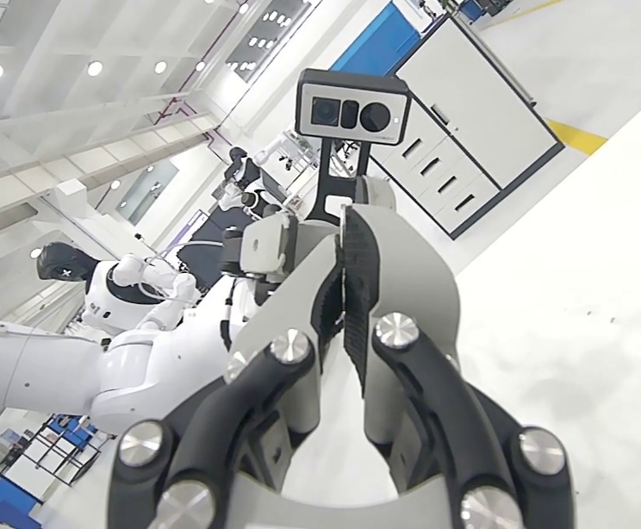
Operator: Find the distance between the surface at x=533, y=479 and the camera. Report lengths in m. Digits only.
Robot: 0.067
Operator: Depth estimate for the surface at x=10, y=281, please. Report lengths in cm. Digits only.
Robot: 535.8
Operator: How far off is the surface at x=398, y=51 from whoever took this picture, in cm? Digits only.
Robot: 185.7
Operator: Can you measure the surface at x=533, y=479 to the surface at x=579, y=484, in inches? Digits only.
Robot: 9.9
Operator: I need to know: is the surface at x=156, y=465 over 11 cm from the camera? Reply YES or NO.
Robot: NO
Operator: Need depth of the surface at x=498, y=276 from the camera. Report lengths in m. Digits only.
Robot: 0.471
